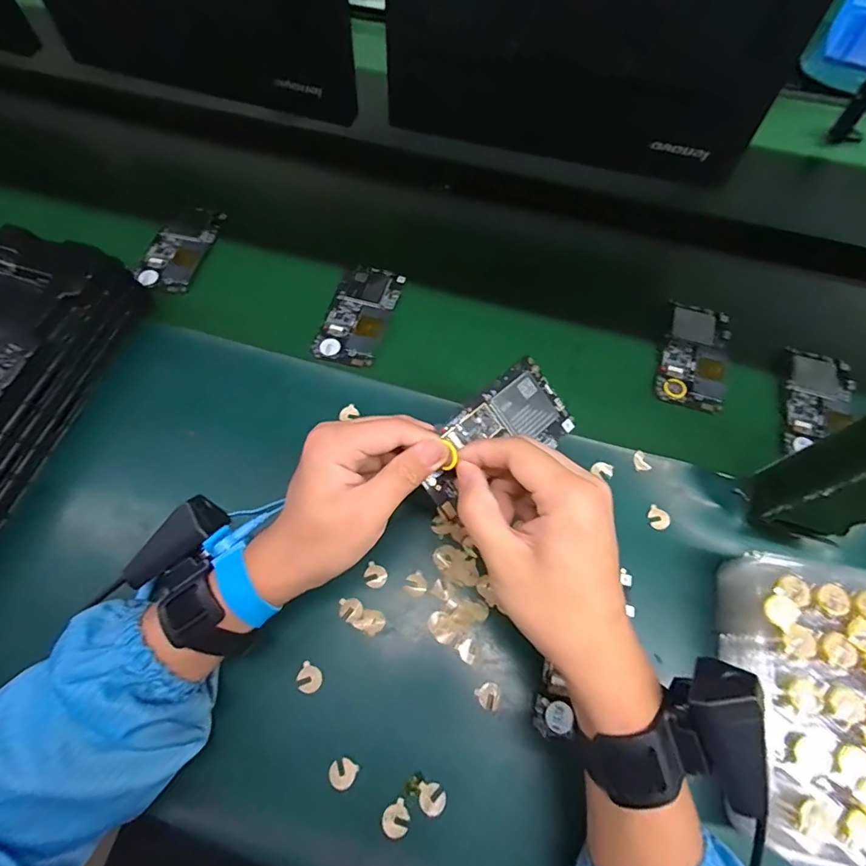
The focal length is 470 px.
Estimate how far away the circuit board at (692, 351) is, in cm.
47.1
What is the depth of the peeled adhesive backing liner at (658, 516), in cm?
39.4
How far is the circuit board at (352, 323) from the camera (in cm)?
49.1
